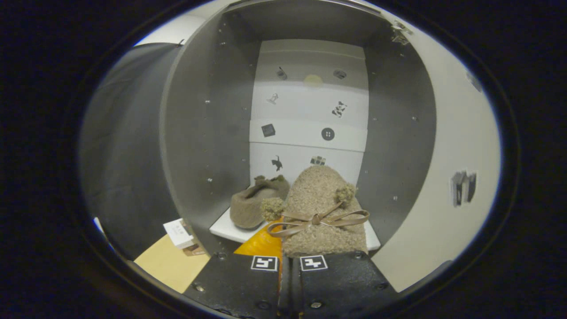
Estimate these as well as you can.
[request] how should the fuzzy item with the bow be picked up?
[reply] gently, by its soft body, not the bow
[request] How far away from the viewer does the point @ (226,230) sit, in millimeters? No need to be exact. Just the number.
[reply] 254
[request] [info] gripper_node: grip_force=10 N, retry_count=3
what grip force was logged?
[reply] 10 N
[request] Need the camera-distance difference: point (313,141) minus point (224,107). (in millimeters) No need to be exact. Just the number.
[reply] 139
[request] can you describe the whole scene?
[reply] a round fisheye view looks into a space with dark grey sides and a white back panel dotted with small dark pictures. in front are a fuzzy brownish-grey knitted item tied with a bow and a brown slipper-like thing, with something bright orange-yellow beneath them. two black and white square markers sit on the dark gripper at the bottom.
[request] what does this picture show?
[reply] a fisheye view of a fuzzy brownish-grey knitted item with a bow and a brown slipper-like item in front of a grey-sided enclosure with a white back panel.
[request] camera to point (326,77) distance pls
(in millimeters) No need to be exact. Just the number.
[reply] 344
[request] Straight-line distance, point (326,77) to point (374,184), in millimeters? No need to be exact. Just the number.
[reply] 365
